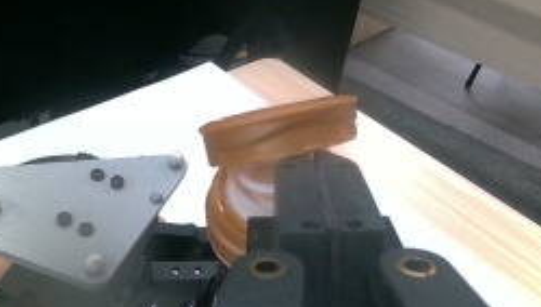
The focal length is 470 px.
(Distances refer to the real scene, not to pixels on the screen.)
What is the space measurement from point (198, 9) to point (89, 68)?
0.990 ft

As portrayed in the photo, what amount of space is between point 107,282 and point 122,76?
43.29 inches

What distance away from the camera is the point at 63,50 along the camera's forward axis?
1014mm

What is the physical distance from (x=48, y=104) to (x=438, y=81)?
4.642ft

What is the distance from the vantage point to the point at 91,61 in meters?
1.074

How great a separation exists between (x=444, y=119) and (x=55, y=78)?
126.0 centimetres

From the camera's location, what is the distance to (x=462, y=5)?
1.442 meters

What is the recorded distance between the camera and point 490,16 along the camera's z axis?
139.7cm

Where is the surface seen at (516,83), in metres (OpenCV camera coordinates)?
(0.958, -0.275, 1.836)

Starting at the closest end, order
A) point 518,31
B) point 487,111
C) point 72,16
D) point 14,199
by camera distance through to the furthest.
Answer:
point 14,199 → point 72,16 → point 518,31 → point 487,111

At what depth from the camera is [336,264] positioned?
3.17 inches

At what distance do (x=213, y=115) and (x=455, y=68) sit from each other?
64.46 inches

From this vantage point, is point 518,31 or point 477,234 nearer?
point 477,234

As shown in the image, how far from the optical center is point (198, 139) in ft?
1.639

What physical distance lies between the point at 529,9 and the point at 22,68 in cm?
129.9

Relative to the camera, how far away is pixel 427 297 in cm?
6.4

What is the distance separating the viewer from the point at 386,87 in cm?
181.5

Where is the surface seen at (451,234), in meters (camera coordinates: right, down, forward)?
(0.167, 0.075, 0.434)

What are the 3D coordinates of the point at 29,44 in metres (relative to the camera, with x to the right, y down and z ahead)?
(-0.492, -0.223, 0.957)

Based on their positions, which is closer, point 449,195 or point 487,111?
point 449,195

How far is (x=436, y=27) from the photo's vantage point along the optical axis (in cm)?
153.8

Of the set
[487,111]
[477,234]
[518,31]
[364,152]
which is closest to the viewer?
[477,234]
